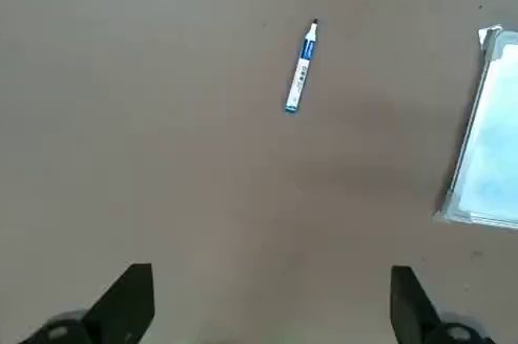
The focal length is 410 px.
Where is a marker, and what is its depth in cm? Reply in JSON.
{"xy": [301, 69], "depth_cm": 58.1}
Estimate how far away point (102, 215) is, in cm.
63.0
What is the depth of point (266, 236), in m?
0.648
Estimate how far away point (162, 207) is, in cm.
63.0
